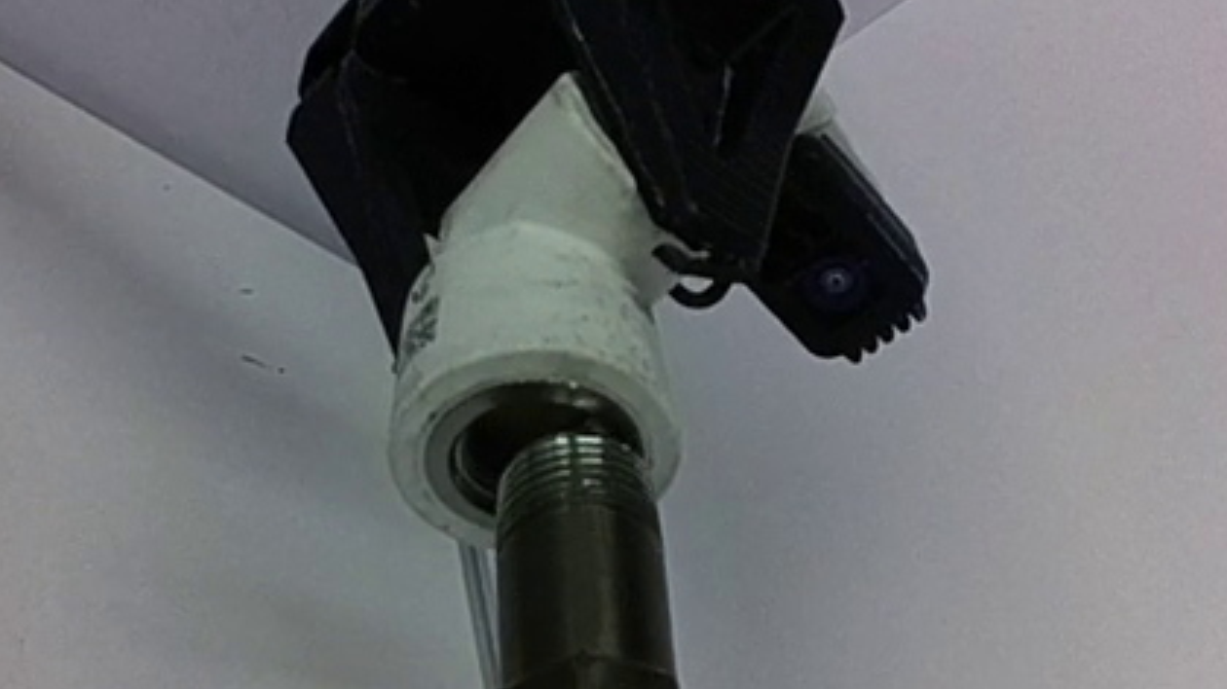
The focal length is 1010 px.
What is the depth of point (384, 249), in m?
0.165
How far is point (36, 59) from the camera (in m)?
0.609
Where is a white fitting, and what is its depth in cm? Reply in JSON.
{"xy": [541, 348], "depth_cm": 11.5}
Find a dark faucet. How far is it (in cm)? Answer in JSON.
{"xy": [594, 655], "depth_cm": 9.5}
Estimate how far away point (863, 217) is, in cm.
22.2
